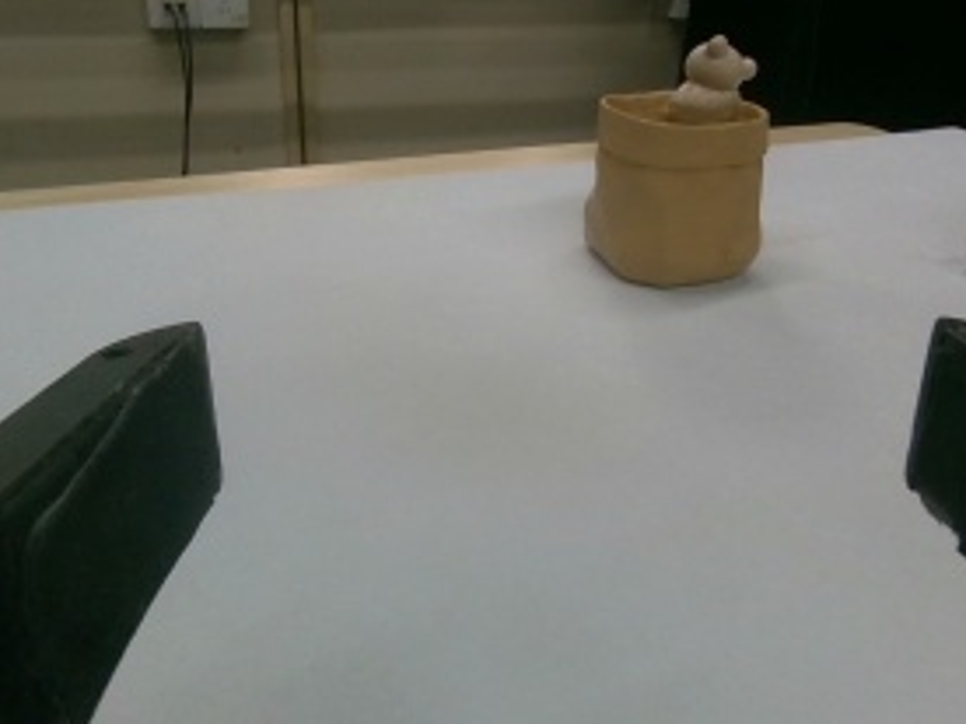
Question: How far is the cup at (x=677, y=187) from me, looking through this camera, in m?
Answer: about 0.329 metres

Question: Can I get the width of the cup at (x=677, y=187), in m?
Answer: about 0.077 metres

